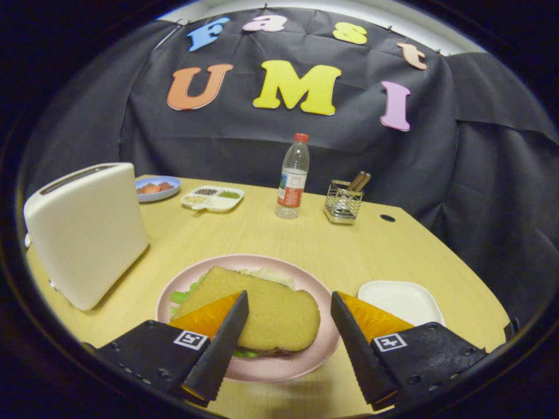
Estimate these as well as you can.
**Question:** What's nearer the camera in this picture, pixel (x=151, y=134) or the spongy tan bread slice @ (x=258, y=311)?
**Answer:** The spongy tan bread slice @ (x=258, y=311)

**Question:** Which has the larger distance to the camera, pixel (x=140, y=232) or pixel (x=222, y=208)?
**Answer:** Pixel (x=222, y=208)

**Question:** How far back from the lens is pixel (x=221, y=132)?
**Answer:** Roughly 72.1 centimeters

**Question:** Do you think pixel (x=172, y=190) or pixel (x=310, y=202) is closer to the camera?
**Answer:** Pixel (x=172, y=190)

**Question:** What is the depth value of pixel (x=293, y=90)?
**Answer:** Roughly 65.7 centimeters

